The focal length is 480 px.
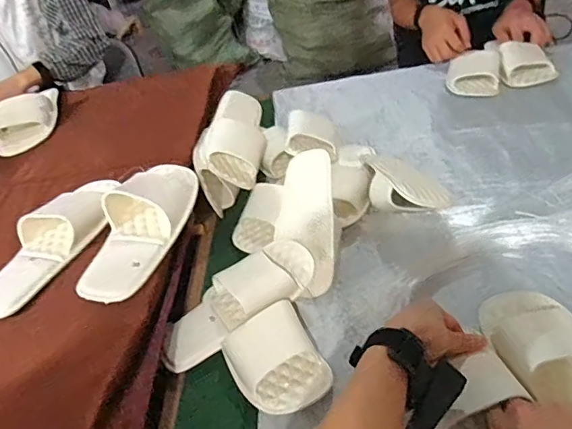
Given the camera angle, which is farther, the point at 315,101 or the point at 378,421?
the point at 315,101

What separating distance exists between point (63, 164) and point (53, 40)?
522 millimetres

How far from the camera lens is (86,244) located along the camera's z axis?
25.67 inches

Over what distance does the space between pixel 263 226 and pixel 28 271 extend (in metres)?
0.33

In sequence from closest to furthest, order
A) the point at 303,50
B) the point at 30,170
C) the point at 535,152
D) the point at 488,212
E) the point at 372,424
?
the point at 372,424 → the point at 488,212 → the point at 535,152 → the point at 30,170 → the point at 303,50

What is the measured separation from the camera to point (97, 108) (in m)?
1.02

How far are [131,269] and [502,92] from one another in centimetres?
78.0

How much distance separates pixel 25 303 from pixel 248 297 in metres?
0.28

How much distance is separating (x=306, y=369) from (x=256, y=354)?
2.40 inches

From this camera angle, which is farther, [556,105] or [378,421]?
[556,105]

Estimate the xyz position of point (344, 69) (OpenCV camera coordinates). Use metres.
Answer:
(0.310, -0.768, 2.532)

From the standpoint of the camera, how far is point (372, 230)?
0.71 meters

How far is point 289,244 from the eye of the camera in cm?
66.8

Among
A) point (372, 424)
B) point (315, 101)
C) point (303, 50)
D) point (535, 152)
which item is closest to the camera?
point (372, 424)

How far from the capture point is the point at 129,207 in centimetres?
69.5

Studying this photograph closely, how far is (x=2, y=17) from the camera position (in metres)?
1.17

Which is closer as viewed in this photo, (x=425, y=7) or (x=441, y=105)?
(x=441, y=105)

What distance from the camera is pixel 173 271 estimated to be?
635 millimetres

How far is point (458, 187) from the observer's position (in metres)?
0.77

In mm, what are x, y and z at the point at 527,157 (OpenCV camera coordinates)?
(399, -94, 788)

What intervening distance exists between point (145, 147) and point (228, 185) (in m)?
0.18

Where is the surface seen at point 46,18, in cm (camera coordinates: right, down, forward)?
(-60.2, -49.2, 119.9)

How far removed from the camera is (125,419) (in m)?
0.46
